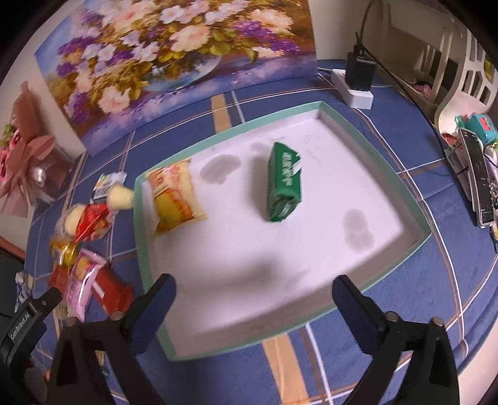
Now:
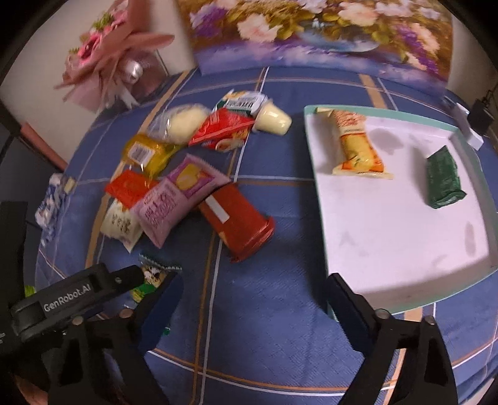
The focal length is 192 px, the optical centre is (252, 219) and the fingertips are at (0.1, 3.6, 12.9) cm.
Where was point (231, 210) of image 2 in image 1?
[104, 288]
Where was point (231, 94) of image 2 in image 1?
[100, 181]
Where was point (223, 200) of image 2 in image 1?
[100, 281]
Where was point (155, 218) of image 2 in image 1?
[73, 303]
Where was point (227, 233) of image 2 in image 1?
[105, 305]
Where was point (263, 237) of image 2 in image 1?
[126, 301]
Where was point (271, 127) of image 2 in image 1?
[122, 206]
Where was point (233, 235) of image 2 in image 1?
[108, 305]
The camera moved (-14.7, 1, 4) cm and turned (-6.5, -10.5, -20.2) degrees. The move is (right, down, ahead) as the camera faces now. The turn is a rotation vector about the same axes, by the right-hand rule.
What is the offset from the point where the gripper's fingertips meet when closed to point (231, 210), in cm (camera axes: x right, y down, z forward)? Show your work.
Match in image 1: (104, 288)
Lens distortion: too large to triangulate
Depth by eye ≈ 17.4 cm
Right of the camera = (x - centre x) · depth / focal length = (231 - 252) · 17.4 / 192 = -1.9 cm
Down from the camera = (y - centre y) · depth / focal length = (210 - 219) · 17.4 / 192 = -0.8 cm
Offset = (right, down, depth) - fingertips = (-1.9, -0.8, 17.4) - (0.1, 3.6, 12.9) = (-2.0, -4.4, 4.5) cm
Is that point where the fingertips would close? no
